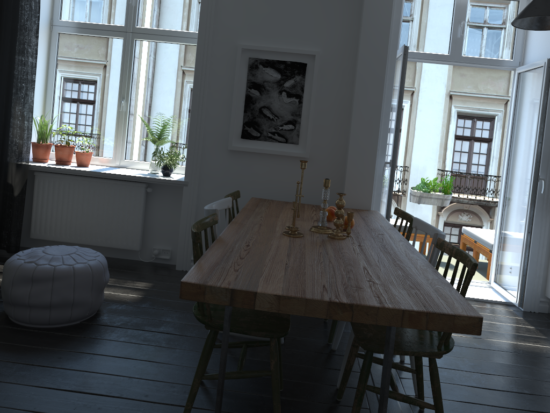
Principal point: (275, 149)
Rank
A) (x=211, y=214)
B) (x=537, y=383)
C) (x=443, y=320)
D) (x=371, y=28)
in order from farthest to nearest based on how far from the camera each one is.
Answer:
(x=371, y=28), (x=537, y=383), (x=211, y=214), (x=443, y=320)

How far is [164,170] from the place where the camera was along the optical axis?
4.19m

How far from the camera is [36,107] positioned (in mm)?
4490

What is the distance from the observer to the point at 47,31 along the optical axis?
4.54 metres

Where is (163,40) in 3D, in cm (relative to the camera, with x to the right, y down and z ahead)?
(-106, -105, 451)

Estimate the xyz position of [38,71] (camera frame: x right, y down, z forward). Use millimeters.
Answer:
(-2228, -736, 4455)

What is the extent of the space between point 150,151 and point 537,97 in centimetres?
1292

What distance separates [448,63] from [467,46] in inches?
899

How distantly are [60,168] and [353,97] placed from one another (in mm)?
2565

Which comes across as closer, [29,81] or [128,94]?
[29,81]

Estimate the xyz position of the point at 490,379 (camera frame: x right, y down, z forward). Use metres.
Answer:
(1.21, 1.29, 2.65)

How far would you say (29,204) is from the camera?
4266 millimetres

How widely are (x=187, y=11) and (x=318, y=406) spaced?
3562 millimetres

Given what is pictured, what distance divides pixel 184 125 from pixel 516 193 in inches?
479

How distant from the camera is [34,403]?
2027 millimetres

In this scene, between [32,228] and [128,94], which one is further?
[128,94]

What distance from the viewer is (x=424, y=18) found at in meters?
26.4

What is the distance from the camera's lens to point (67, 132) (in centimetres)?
433

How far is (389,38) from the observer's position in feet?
12.2

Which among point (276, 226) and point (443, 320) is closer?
point (443, 320)

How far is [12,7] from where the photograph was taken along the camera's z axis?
3.96 meters

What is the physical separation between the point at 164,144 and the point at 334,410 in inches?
113

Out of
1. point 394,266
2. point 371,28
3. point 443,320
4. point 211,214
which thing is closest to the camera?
point 443,320
